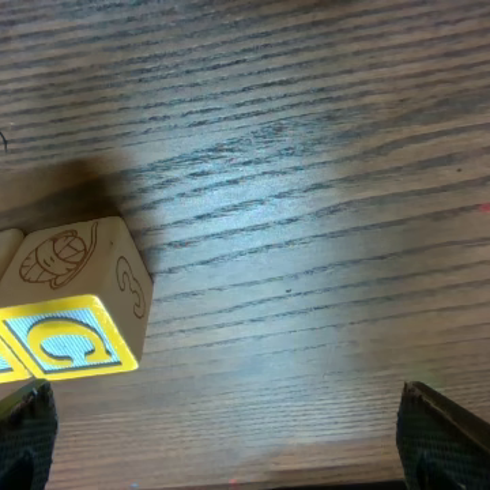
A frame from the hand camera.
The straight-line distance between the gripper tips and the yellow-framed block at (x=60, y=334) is 4 cm.
